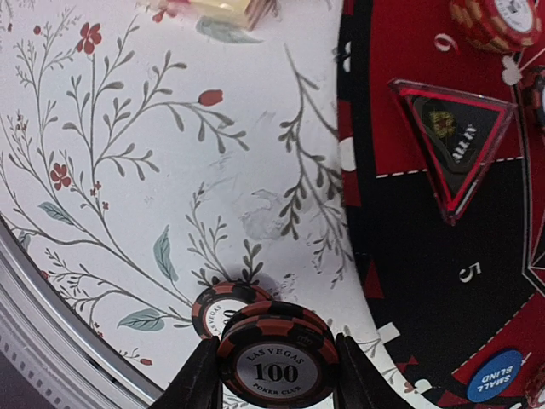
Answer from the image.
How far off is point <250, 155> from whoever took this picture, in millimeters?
That's 124 mm.
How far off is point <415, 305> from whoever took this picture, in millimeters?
That's 131 mm.
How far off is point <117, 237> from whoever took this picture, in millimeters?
That's 134 mm.
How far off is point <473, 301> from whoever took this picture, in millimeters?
That's 129 mm.
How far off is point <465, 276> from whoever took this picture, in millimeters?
That's 127 mm.
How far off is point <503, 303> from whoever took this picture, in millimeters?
That's 129 mm.
